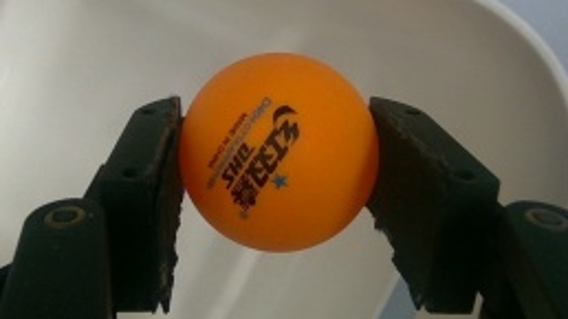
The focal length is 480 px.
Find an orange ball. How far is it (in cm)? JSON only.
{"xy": [280, 144], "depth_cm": 8.3}
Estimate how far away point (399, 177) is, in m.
0.086
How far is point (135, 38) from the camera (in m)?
0.246
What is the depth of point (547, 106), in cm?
22.5
